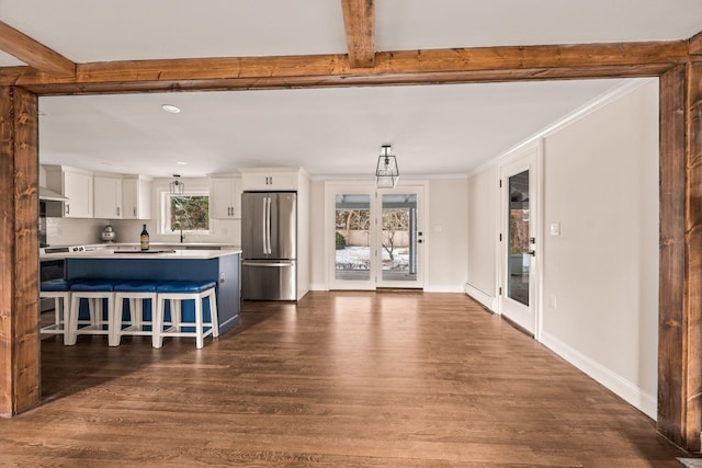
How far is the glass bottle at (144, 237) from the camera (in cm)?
433.6
